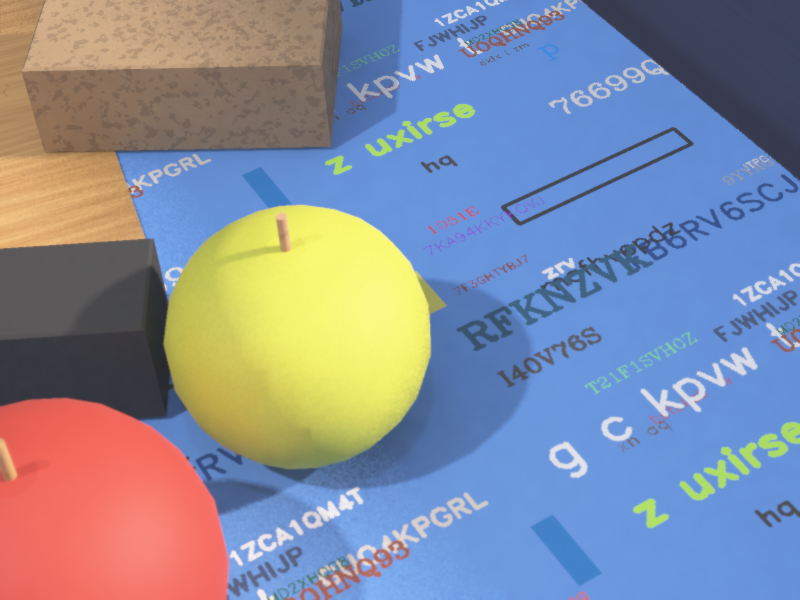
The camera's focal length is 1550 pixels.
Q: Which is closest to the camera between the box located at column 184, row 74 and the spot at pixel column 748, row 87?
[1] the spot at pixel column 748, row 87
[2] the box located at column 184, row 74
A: [2] the box located at column 184, row 74
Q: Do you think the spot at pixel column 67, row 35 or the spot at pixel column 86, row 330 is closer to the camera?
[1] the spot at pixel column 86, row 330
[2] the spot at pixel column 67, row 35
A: [1] the spot at pixel column 86, row 330
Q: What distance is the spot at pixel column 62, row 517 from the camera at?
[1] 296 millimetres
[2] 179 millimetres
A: [1] 296 millimetres
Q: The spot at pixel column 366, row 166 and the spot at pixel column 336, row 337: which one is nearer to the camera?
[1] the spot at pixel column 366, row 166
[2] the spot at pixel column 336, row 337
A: [2] the spot at pixel column 336, row 337
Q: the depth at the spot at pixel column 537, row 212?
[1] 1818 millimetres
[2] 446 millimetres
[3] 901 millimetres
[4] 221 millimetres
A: [2] 446 millimetres
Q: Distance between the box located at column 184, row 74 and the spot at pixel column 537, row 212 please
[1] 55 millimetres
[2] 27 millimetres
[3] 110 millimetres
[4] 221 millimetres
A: [3] 110 millimetres
